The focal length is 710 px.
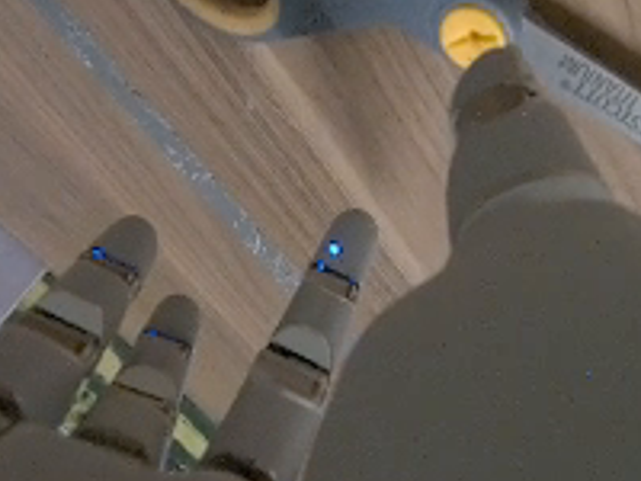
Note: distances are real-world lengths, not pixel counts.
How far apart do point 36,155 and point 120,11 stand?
0.15 m

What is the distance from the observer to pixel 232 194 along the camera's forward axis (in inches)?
12.34

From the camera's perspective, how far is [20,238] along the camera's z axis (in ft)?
1.66

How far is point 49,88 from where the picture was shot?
32.5cm

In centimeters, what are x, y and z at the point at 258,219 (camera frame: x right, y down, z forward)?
(-2.8, -0.8, 32.0)

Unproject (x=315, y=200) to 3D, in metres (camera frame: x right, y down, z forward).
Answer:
(-0.002, -0.014, 0.286)

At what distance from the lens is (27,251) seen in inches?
20.51

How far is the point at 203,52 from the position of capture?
25.3 centimetres

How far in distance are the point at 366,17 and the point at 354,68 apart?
0.112ft

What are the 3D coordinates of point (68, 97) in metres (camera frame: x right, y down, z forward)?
(-0.111, -0.057, 0.323)

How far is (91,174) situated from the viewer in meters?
0.37

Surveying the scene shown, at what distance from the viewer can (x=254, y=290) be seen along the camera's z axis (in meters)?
0.38

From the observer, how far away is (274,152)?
0.27 meters

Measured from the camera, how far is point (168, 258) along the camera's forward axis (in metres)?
0.40
